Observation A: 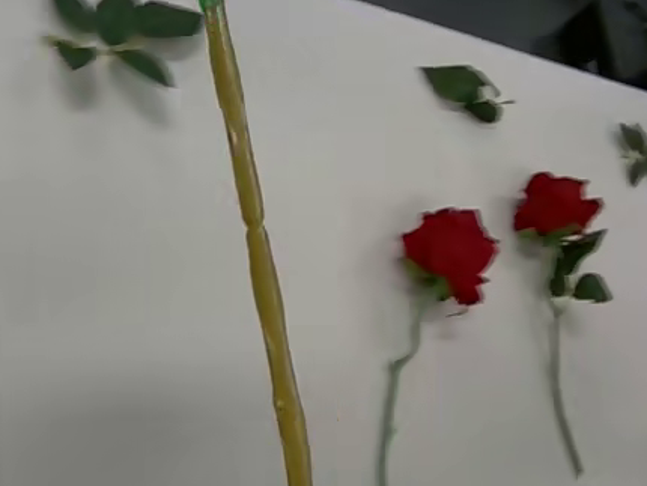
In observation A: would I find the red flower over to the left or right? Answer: right
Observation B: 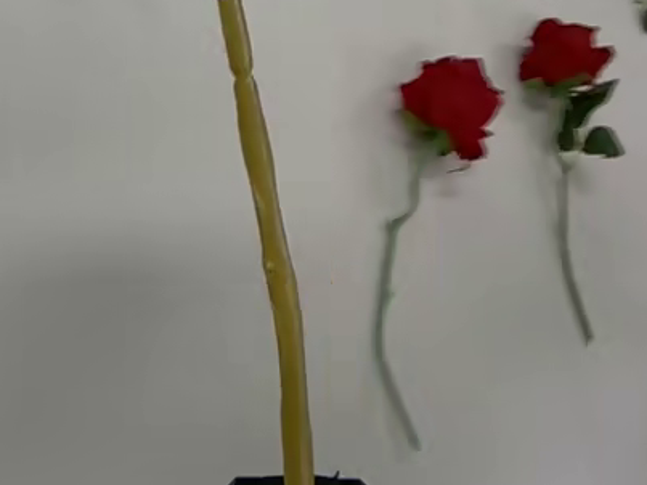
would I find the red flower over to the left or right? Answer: right
